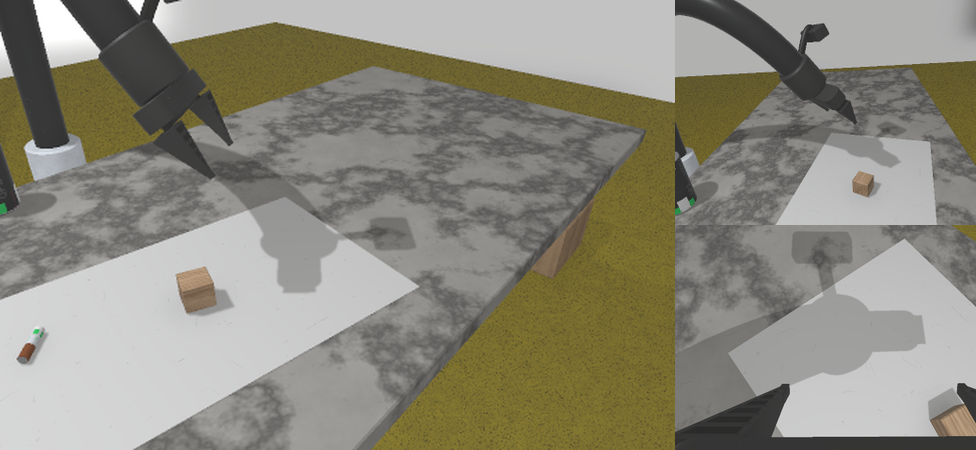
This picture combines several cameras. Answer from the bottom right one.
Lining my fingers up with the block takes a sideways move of 8.6 centimetres right.
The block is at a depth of 25.7 centimetres.
